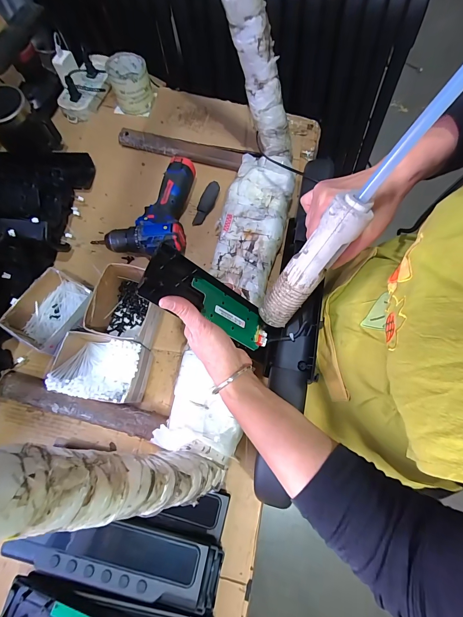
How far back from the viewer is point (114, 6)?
2.599 feet

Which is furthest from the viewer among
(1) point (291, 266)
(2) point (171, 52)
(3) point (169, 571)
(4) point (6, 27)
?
(2) point (171, 52)

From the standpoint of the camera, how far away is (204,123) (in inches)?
26.59

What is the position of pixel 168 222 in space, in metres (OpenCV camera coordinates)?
(-0.113, -0.157, 0.522)

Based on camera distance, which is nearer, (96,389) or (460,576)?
(460,576)

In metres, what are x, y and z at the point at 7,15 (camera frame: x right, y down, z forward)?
(-0.573, -0.751, 0.743)

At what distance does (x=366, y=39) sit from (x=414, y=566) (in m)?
1.07

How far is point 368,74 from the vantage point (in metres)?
0.80

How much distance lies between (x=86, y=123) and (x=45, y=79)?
0.472 ft

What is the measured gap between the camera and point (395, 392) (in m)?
0.20

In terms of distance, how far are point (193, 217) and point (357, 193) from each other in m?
0.40

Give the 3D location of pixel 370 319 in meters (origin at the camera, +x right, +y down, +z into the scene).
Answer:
(0.152, 0.012, 0.312)

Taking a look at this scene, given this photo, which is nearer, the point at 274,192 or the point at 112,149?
the point at 274,192

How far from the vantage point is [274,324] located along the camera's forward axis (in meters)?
0.35

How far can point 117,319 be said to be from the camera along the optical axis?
512 millimetres

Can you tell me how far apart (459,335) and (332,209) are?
0.465ft

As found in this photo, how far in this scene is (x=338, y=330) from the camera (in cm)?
34.9

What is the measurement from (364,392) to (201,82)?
110.0 cm

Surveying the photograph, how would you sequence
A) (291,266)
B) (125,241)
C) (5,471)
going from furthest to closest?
(125,241)
(291,266)
(5,471)

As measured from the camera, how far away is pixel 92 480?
0.677ft

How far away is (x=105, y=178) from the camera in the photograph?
63.7 centimetres

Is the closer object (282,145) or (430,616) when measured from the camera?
(430,616)

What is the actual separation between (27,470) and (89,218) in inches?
21.03
